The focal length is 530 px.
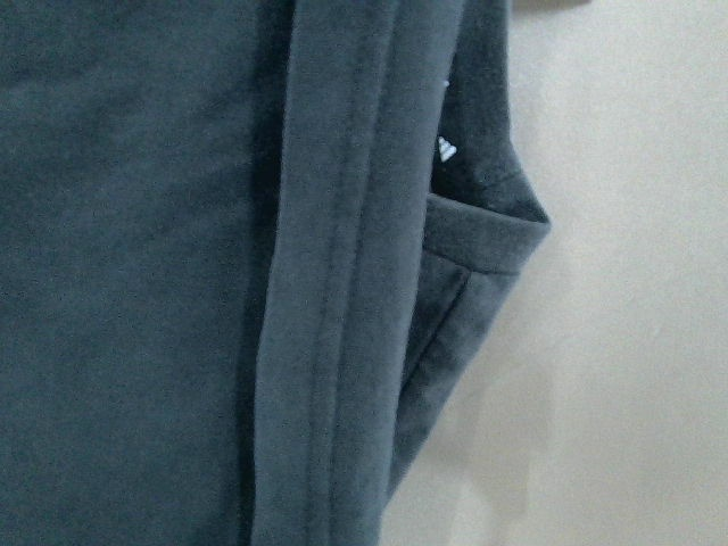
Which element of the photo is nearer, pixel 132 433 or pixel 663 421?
pixel 132 433

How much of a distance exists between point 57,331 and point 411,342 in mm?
91

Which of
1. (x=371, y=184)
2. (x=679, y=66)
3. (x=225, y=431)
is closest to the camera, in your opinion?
(x=371, y=184)

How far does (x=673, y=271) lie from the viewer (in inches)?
6.60

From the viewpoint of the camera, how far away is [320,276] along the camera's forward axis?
4.97 inches

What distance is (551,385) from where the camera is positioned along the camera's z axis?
163 millimetres

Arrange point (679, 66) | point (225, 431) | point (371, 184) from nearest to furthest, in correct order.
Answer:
point (371, 184), point (225, 431), point (679, 66)

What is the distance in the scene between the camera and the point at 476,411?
160 millimetres

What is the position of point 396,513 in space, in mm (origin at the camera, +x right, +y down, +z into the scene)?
(9, 73, 158)

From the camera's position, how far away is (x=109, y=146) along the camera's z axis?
13.1 cm

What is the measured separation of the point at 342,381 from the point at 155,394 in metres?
0.050

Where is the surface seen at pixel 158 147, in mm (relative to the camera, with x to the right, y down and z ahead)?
(-52, -31, 133)

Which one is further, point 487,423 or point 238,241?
point 487,423

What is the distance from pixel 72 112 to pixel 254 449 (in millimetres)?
99

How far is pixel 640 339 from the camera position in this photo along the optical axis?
167 millimetres

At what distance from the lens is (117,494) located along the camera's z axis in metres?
0.138

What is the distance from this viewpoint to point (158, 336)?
0.136 meters

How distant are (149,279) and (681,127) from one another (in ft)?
0.540

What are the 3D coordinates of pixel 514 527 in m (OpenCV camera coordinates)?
(0.047, 0.080, 0.165)

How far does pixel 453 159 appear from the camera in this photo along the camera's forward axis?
151 mm

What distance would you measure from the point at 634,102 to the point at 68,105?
0.523 ft

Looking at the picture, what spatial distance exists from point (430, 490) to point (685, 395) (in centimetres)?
8.9

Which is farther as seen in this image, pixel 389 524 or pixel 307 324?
pixel 389 524
